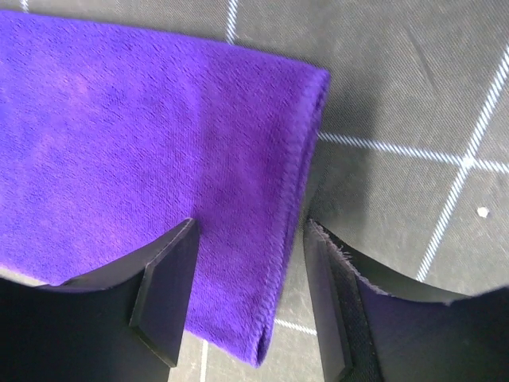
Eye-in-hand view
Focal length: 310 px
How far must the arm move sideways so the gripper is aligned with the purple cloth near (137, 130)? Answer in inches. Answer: 2.0 in left
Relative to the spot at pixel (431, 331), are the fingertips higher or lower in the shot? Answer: higher
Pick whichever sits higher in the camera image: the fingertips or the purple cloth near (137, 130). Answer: the purple cloth near (137, 130)
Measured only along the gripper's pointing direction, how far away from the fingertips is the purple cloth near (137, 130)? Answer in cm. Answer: about 2.9 cm
